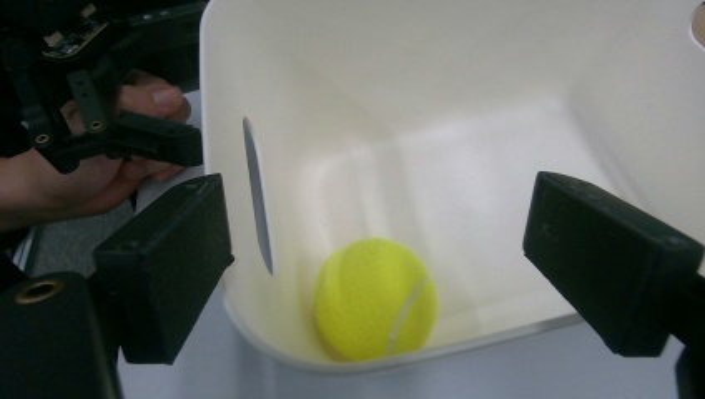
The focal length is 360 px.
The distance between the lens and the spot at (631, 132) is 25 cm.
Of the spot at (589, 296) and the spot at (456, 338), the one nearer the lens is the spot at (589, 296).
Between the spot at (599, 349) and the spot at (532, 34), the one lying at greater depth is the spot at (532, 34).
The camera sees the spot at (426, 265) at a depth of 24 cm.
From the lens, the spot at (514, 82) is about 27 cm away.
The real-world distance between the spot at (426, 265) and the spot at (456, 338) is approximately 5 cm.
